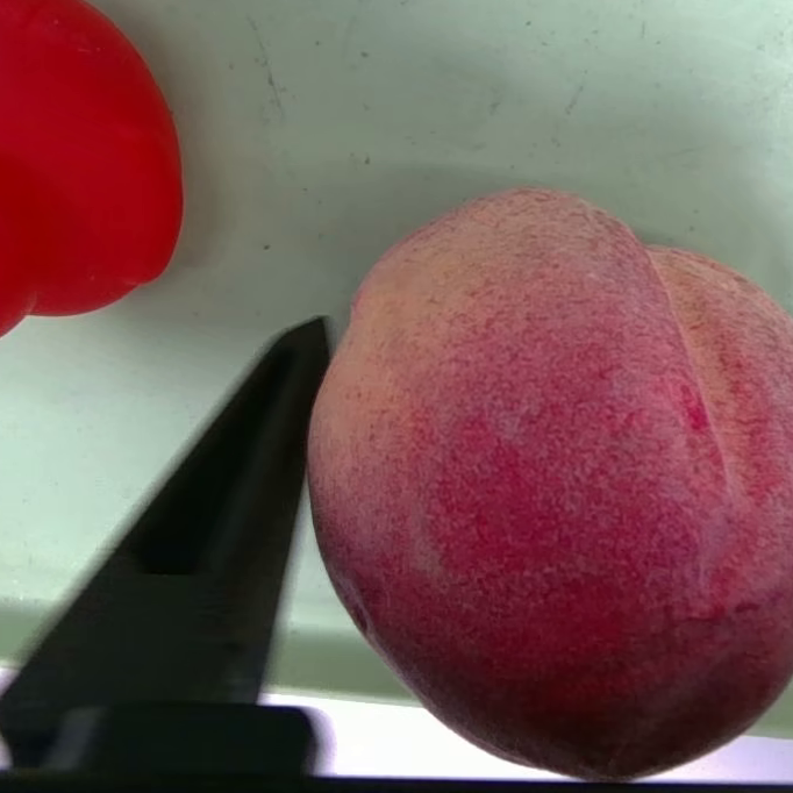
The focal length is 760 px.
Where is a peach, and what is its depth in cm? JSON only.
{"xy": [581, 469], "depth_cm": 6.4}
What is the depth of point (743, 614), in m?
0.066
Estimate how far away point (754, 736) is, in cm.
17.9
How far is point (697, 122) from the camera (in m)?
0.116
